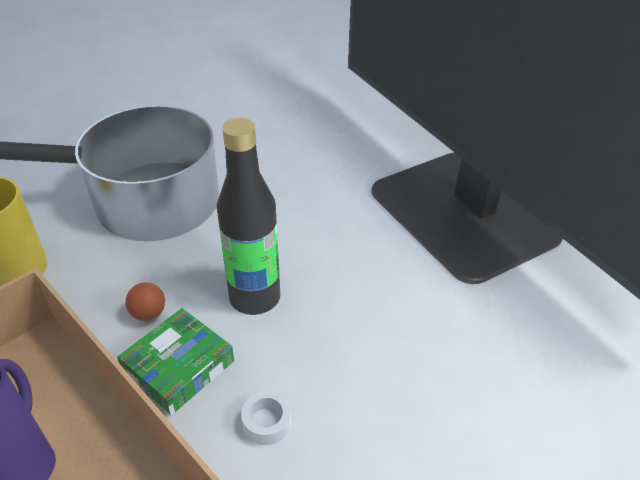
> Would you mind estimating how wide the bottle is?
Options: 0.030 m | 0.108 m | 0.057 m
0.057 m
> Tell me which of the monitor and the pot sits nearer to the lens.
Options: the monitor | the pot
the monitor
